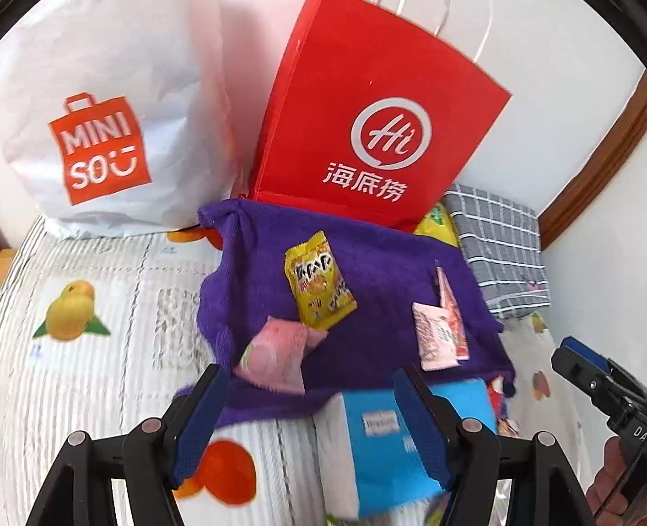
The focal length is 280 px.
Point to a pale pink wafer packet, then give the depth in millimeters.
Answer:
[435, 342], 276 millimeters

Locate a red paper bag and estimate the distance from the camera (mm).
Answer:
(376, 129), 248 mm

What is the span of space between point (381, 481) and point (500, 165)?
529 mm

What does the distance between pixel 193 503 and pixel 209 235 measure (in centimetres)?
25.4

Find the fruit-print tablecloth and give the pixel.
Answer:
(88, 344)

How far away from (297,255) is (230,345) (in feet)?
0.370

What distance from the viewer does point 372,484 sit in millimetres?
129

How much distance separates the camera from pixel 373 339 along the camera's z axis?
10.65 inches

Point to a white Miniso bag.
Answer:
(101, 115)

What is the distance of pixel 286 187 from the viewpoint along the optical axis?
293 mm

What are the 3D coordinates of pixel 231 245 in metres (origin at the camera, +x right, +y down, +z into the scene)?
(-0.083, -0.017, 0.245)

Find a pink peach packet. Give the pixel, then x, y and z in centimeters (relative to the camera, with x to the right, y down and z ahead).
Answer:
[275,353], at (-3.5, 6.6, 19.6)

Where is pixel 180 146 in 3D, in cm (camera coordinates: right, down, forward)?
(-11.2, -9.7, 19.1)

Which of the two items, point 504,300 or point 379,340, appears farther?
point 504,300

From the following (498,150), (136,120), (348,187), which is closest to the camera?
(136,120)

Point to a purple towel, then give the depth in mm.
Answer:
[385, 262], 354 mm

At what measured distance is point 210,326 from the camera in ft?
0.613

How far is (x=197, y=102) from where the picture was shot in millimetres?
173

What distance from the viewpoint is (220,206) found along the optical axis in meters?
0.264

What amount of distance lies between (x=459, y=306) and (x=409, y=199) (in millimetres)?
155

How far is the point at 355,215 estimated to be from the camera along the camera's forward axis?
1.099 feet

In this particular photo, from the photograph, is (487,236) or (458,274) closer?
(458,274)

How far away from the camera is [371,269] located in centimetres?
33.6
